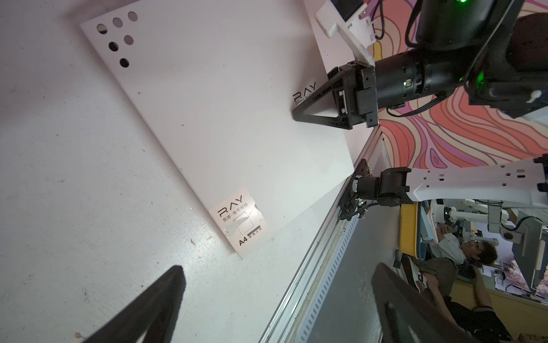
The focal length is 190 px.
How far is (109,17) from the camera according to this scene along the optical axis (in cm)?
20.2

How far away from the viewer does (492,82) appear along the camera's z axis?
21.2 centimetres

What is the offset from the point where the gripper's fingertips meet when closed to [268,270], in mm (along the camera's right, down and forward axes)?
(-12, 120, 251)

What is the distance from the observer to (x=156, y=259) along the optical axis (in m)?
0.227

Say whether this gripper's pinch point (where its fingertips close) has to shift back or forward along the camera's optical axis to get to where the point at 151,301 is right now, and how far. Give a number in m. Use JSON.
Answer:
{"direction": "back", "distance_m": 0.023}

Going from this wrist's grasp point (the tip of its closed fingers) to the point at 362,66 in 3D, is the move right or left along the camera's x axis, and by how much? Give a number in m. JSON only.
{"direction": "right", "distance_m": 0.108}

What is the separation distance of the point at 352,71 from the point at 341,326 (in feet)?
1.887

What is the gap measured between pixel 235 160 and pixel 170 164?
0.081 metres

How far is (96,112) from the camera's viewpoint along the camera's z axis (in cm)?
19.4

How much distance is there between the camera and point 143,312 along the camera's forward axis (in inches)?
2.63

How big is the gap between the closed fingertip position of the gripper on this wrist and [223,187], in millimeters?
188

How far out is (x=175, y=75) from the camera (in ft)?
0.751

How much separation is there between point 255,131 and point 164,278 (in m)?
0.214

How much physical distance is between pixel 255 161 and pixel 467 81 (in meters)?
0.283

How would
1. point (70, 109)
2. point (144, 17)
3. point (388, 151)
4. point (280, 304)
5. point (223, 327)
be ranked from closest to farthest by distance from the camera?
1. point (70, 109)
2. point (144, 17)
3. point (223, 327)
4. point (280, 304)
5. point (388, 151)

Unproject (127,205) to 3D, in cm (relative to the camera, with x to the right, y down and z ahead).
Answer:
(-16.2, 3.8, 21.0)

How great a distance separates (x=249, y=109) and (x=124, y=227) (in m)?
0.196

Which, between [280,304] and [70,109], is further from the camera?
[280,304]

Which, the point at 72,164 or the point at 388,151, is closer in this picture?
the point at 72,164

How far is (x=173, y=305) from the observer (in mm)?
86

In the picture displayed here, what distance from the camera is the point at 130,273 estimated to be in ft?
0.689

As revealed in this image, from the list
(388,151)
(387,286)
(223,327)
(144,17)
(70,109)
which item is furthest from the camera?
(388,151)

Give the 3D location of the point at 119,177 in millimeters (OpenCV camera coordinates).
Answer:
(-168, 9, 205)

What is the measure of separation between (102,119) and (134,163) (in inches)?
1.96

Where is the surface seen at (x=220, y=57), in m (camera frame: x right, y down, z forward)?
(-0.071, -0.133, 0.245)

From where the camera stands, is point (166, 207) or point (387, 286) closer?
point (387, 286)

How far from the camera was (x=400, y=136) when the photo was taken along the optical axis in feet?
2.375
